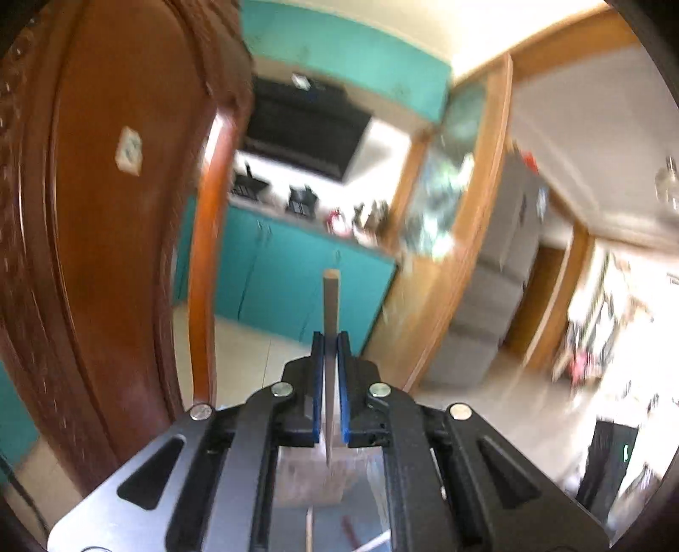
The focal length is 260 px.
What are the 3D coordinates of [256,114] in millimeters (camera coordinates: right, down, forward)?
(-503, -1123, 1529)

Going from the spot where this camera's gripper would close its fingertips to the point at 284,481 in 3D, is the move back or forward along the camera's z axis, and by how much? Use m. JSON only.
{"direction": "forward", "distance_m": 0.122}

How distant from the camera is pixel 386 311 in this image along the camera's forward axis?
157.0 centimetres

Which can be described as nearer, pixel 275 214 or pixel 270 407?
pixel 270 407

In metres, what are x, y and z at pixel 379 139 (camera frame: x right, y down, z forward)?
(0.410, -1.095, 1.888)

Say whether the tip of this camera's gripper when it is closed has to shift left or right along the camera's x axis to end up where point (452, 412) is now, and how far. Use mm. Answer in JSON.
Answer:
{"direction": "right", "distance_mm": 38}

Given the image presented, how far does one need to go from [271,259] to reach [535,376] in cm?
371.8

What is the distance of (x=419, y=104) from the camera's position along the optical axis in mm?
1441

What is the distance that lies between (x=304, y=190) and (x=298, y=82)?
0.816 metres

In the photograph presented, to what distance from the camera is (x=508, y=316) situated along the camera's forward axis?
5.296 ft

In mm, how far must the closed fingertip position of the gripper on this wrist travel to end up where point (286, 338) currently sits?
1562

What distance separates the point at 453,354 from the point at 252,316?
136.6 centimetres

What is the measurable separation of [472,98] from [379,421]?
5.897ft

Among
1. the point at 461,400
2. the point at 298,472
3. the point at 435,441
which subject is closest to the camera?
the point at 435,441

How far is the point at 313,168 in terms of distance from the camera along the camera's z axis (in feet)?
5.891

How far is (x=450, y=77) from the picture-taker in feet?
4.572

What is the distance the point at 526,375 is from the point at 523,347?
0.623m

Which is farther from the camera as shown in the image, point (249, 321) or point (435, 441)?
point (249, 321)

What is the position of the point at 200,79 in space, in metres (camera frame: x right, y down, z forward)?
(-0.118, -0.180, 0.169)

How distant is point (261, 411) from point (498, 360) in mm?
3769

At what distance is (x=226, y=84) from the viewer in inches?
8.16

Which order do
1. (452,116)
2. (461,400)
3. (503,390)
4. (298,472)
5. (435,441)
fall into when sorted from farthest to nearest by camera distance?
(503,390) → (461,400) → (452,116) → (298,472) → (435,441)

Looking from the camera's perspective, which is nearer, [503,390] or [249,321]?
[249,321]

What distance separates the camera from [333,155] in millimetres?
1725

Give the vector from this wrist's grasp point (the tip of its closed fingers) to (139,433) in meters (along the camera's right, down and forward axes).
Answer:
(-0.155, 0.095, 0.011)

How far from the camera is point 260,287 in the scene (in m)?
1.522

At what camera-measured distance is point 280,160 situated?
175.0 centimetres
